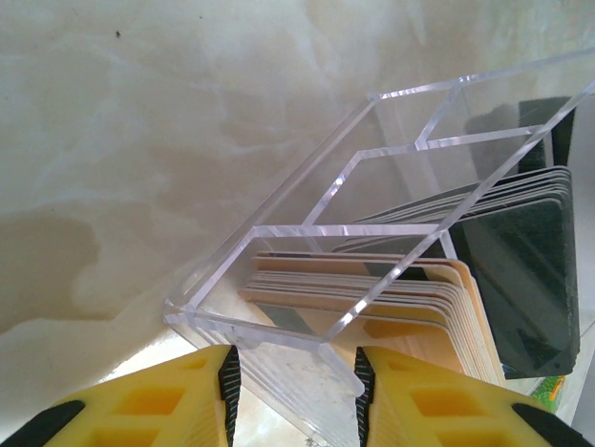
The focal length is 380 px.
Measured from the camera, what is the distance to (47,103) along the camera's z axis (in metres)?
0.073

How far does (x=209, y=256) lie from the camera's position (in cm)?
10.3

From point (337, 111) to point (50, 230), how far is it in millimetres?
85

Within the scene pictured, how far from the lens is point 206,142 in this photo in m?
0.095

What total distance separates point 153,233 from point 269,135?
41mm

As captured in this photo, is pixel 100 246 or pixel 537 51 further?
pixel 537 51

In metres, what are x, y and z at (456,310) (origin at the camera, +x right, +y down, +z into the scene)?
(0.034, 0.018, 0.079)

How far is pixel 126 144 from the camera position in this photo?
0.274 ft

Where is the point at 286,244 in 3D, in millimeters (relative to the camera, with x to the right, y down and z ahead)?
(-4, 6, 115)

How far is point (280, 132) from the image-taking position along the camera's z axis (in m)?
0.108

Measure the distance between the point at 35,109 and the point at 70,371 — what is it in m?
0.059

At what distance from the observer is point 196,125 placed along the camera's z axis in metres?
0.092

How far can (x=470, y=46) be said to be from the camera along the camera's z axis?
0.156 meters

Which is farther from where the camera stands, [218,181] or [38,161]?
[218,181]

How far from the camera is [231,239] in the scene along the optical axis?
10.6 centimetres

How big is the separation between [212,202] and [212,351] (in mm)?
38
